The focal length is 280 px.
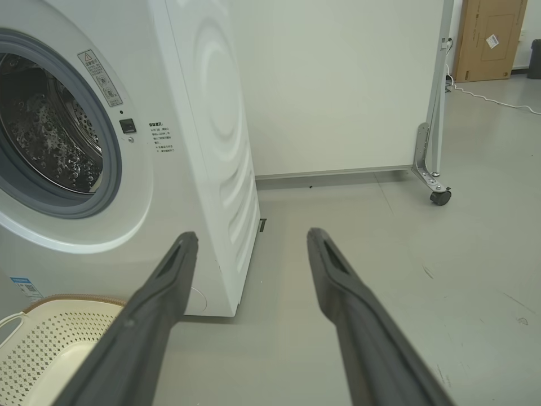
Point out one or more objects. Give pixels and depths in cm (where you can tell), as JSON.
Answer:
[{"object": "cable", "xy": [530, 112]}, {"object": "caster", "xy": [440, 198], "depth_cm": 93.1}, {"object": "brown box", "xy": [491, 39], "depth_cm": 226.3}, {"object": "white panel", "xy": [345, 84], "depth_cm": 92.5}]

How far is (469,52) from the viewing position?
2313 millimetres

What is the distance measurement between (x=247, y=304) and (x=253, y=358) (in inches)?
5.31

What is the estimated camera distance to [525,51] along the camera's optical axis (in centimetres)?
251.1

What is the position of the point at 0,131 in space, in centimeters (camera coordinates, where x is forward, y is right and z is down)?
(50.9, -54.3, -14.5)

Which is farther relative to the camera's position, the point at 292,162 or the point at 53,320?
the point at 292,162

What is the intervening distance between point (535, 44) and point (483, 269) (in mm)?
2779

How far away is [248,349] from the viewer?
0.573 meters

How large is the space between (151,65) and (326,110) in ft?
2.378

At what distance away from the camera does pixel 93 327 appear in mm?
588

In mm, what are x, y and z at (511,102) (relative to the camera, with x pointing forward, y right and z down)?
(1822, 1551, -649)

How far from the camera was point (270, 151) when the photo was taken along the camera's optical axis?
41.21 inches

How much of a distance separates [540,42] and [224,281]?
10.740 ft

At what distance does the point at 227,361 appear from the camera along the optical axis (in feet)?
1.817

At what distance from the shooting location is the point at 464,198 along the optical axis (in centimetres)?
95.8

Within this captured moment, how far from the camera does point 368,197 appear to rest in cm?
102.6

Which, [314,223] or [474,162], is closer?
[314,223]

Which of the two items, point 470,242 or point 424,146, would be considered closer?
point 470,242
